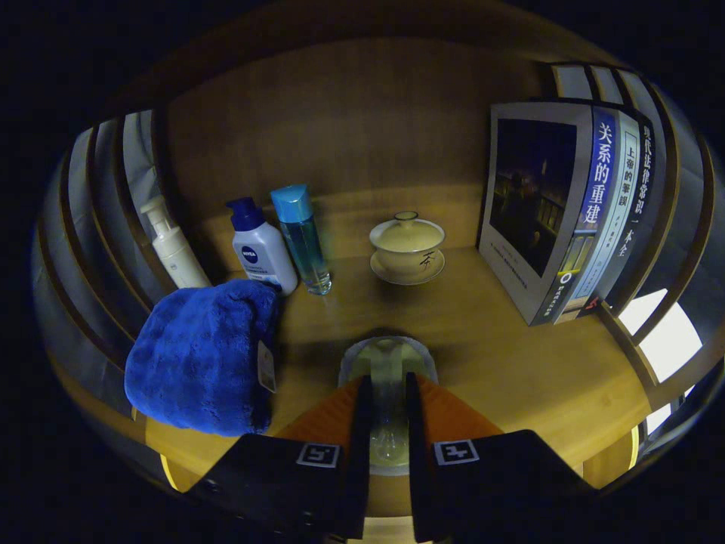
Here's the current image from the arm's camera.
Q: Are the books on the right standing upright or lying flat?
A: Standing upright
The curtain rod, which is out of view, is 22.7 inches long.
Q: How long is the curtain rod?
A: 22.7 inches
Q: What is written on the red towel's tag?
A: The towel is blue, not red; the tag's writing isn't readable.
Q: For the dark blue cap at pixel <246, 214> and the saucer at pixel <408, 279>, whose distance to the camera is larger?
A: the saucer
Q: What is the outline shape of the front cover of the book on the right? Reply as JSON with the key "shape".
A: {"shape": "rectangle"}
